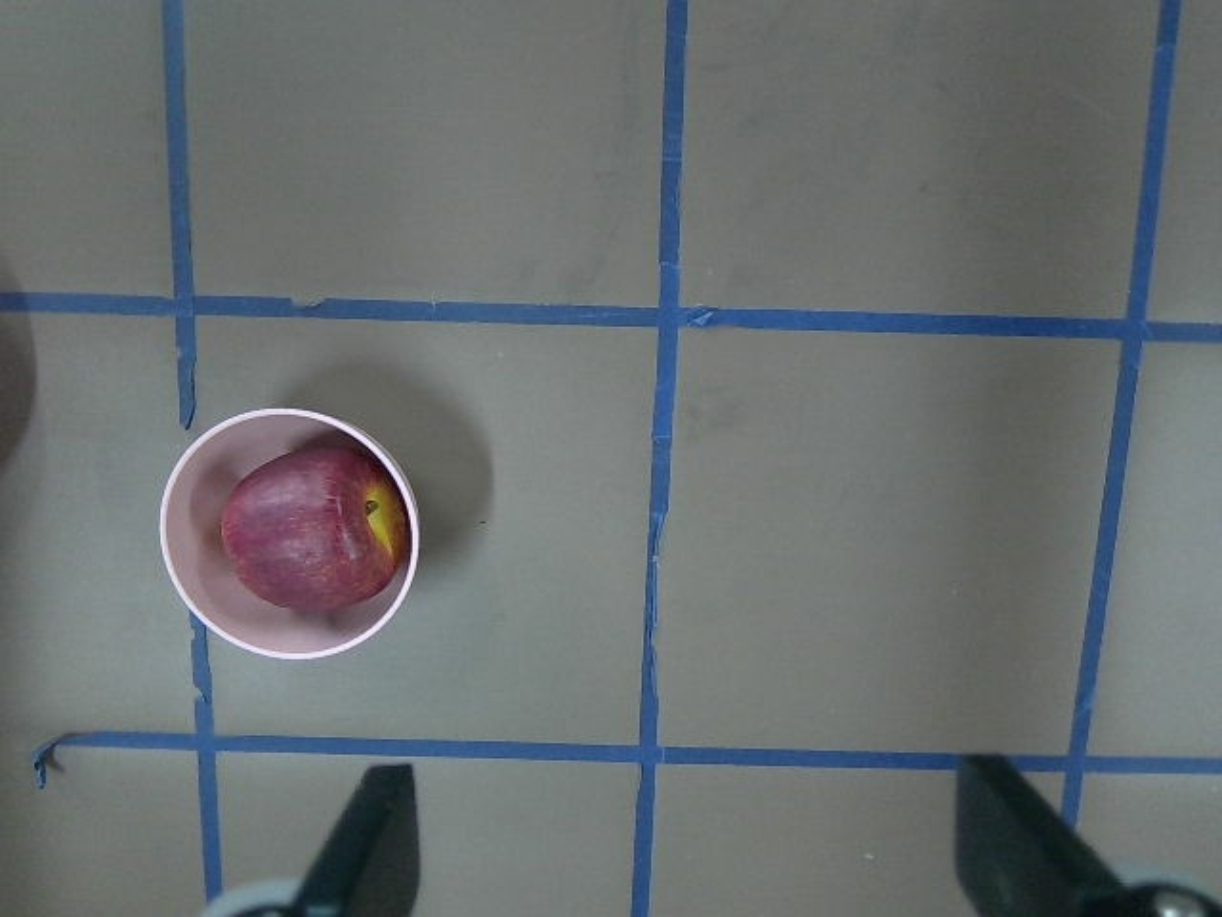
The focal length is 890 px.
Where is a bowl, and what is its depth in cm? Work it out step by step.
Location: (252, 438)
Endpoints: (161, 533), (419, 533)
Apparent size = 419 - 161 = 258 px
Real size: about 11.8 cm
Distance from the camera = focal length * real size / apparent size = 890 * 11.8 / 258 = 40.7 cm
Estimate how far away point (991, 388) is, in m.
0.451
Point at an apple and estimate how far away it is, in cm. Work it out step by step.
Location: (316, 520)
Endpoints: (229, 558), (401, 501)
Apparent size = sqrt((401 - 229)^2 + (558 - 501)^2) = 181 px
Real size: about 8.2 cm
Distance from the camera = focal length * real size / apparent size = 890 * 8.2 / 181 = 40.3 cm
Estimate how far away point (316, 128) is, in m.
0.429
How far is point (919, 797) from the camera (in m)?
0.492
